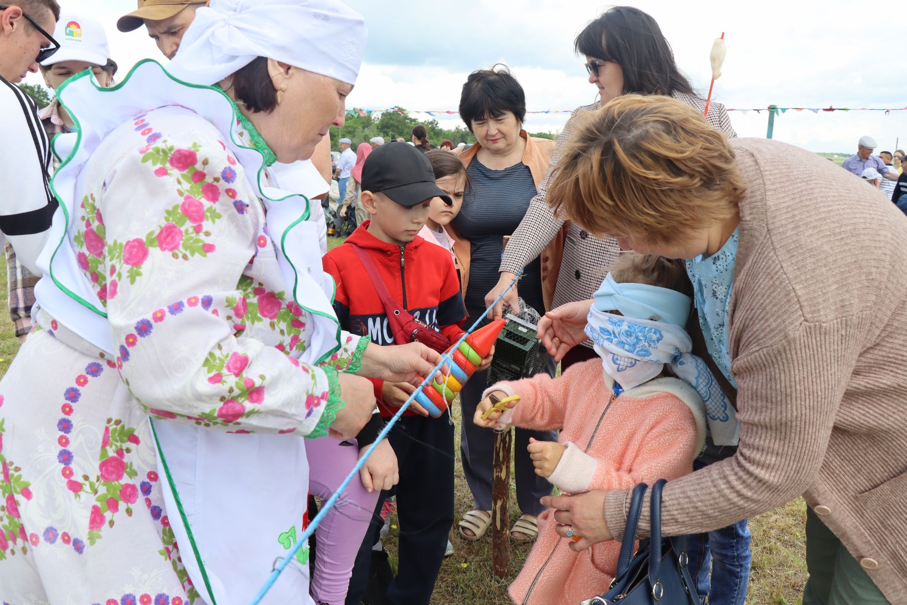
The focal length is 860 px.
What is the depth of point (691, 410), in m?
1.49
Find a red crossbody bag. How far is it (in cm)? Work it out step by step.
Location: (401, 315)
Endpoints: (351, 244), (438, 352)
Apparent span = √((438 - 351)² + (352 - 244)²) = 139 px
Actual span ≈ 30.6 cm
Depth = focal length × actual span / apparent span = 860 × 30.6 / 139 = 189.3 cm
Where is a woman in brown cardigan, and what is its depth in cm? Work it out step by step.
Location: (481, 258)
Endpoints: (495, 66), (517, 538)
Apparent span = √((517 - 495)² + (538 - 66)²) = 473 px
Actual span ≈ 133.7 cm
Depth = focal length × actual span / apparent span = 860 × 133.7 / 473 = 243.1 cm
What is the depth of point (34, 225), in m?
1.88
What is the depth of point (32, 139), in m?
1.85
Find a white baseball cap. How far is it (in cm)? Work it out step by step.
Location: (80, 40)
Endpoints: (54, 32), (109, 49)
Apparent span = √((109 - 54)² + (49 - 32)²) = 58 px
Actual span ≈ 17.8 cm
Depth = focal length × actual span / apparent span = 860 × 17.8 / 58 = 263.9 cm
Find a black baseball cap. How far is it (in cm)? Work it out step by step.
Location: (401, 174)
Endpoints: (365, 159), (453, 200)
Apparent span = √((453 - 365)² + (200 - 159)²) = 97 px
Actual span ≈ 22.3 cm
Depth = focal length × actual span / apparent span = 860 × 22.3 / 97 = 197.7 cm
